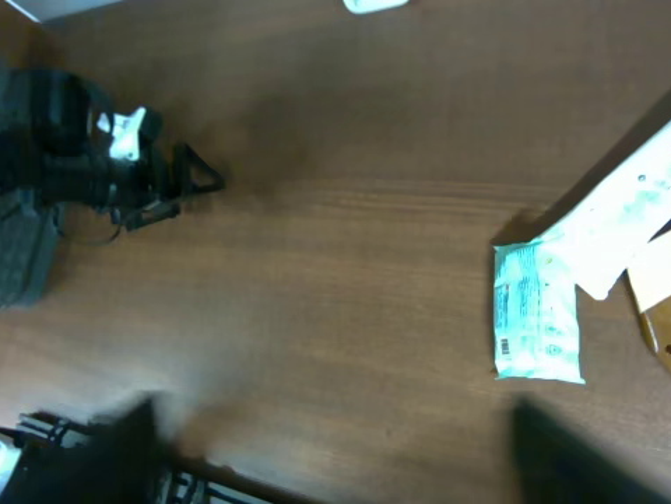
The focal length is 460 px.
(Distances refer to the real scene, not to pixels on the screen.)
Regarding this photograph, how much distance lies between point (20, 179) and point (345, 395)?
372mm

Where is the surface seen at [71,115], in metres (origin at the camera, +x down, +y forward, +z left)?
(-0.134, 0.437, 0.258)

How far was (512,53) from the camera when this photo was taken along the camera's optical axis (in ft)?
1.669

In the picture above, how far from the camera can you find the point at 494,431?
41.4 centimetres

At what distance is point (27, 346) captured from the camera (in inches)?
27.63

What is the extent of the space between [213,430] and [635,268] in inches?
18.43

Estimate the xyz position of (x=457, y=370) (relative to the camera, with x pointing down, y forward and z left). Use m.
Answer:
(0.114, 0.441, -0.118)

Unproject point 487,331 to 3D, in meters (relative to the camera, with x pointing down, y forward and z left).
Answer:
(0.076, 0.440, -0.146)

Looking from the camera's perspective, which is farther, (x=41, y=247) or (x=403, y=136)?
(x=41, y=247)

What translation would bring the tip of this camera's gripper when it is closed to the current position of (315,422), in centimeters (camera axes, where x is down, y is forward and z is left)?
(14.7, 38.9, 2.0)

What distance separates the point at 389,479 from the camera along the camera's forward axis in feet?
1.439

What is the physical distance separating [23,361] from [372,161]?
2.036 feet

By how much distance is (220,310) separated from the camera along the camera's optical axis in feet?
1.876

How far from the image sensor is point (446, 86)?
53.1cm

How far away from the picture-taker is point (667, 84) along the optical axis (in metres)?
0.435

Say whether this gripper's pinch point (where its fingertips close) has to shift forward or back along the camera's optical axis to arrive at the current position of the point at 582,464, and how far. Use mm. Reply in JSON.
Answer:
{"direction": "back", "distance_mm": 30}

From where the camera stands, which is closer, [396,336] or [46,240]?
[396,336]

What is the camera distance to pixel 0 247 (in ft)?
2.145

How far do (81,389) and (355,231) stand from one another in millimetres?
451

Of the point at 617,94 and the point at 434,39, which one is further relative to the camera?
the point at 434,39

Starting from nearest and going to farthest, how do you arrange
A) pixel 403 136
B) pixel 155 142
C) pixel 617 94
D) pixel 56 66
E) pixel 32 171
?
1. pixel 32 171
2. pixel 617 94
3. pixel 403 136
4. pixel 155 142
5. pixel 56 66

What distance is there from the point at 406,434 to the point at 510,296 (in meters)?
0.168

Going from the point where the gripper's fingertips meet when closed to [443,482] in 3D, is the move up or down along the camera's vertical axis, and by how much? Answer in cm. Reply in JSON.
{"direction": "down", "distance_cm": 17.8}

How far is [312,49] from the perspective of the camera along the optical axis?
0.632 meters

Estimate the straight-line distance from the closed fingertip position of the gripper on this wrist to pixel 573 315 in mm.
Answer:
342

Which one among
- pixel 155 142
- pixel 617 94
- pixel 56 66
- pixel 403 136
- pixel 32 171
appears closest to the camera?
pixel 32 171

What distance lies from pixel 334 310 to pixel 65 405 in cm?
43.2
